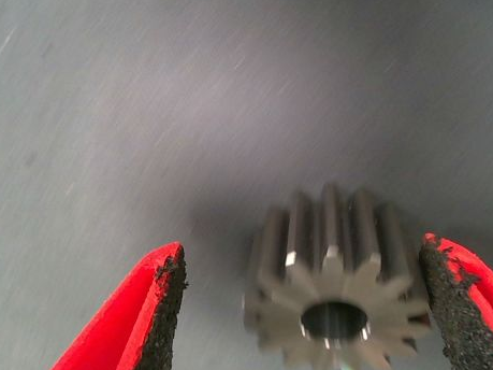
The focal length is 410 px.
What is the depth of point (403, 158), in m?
0.094
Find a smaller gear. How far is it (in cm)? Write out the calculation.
Pixel: (332, 304)
Edge pixels: (251, 270), (425, 293)
Size in the image = sqrt((425 - 251)**2 + (293 - 270)**2) = 176 px
Real size ~ 3.7 cm
Depth = focal length * real size / size in the image = 410 * 3.7 / 176 = 8.6 cm
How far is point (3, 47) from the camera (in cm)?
9.1
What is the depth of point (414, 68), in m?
0.084
